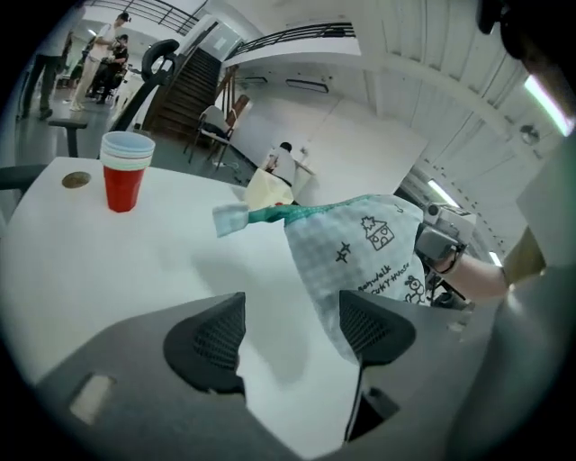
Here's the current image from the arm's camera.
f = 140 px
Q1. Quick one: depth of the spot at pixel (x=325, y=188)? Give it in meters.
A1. 2.521m

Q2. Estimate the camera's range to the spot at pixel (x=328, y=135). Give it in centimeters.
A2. 242.0cm

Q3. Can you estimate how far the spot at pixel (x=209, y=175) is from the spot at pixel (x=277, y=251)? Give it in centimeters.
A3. 174.8cm

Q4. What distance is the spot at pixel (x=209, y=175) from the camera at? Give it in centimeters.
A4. 154.3cm

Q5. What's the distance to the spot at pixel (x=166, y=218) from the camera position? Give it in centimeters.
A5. 17.8cm

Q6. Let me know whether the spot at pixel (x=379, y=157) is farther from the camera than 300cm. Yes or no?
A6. No

